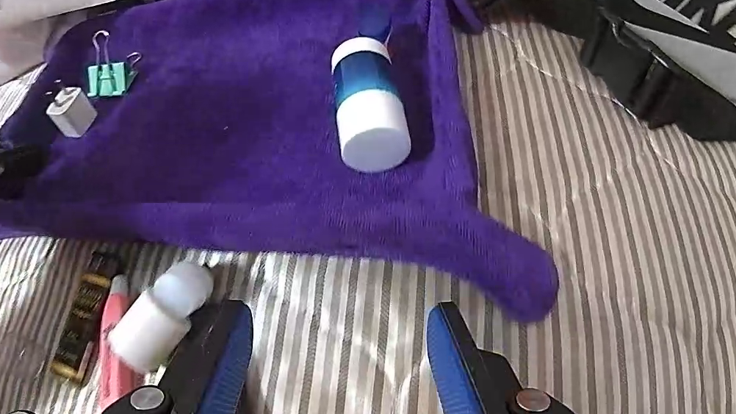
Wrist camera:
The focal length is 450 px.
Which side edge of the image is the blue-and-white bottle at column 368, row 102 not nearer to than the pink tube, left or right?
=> left
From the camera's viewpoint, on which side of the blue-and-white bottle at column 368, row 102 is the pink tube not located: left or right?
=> right
